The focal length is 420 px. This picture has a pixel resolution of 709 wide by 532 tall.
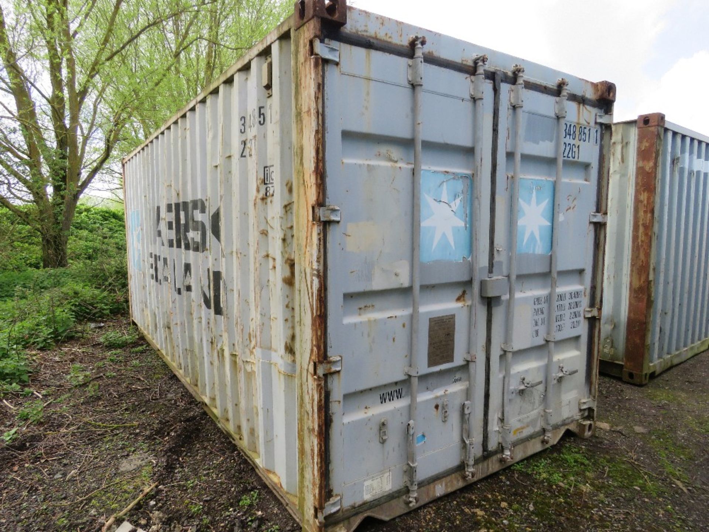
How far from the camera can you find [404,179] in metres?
2.37

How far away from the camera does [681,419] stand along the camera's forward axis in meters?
3.94

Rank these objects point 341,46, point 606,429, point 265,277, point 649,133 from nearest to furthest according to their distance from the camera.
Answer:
point 341,46
point 265,277
point 606,429
point 649,133

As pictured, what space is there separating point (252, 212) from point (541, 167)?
6.71ft

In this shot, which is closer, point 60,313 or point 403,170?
point 403,170

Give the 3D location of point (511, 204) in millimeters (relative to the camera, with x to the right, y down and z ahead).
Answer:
(1046, -410, 2791)

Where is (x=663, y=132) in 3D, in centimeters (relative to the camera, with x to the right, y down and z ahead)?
(346, -150, 468)

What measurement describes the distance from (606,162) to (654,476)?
2.36 metres

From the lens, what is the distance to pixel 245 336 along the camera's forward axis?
2.85m

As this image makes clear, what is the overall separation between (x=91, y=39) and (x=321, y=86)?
10.2 m

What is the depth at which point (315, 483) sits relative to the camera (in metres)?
2.17

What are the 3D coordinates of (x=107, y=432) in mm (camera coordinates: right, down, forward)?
(-2222, 1498, 3764)

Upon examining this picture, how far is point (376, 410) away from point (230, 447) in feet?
5.25

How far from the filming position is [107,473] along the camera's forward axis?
3133mm

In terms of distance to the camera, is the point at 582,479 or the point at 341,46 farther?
the point at 582,479

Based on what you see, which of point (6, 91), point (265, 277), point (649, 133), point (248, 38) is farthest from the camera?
point (248, 38)

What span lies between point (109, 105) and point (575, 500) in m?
12.1

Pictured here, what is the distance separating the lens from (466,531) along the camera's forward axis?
2.41 m

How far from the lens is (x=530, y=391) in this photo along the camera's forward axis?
305 centimetres

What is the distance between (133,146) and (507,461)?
12915 millimetres

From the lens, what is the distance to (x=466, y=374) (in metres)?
2.71

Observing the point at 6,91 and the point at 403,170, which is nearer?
the point at 403,170

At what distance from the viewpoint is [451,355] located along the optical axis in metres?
2.61
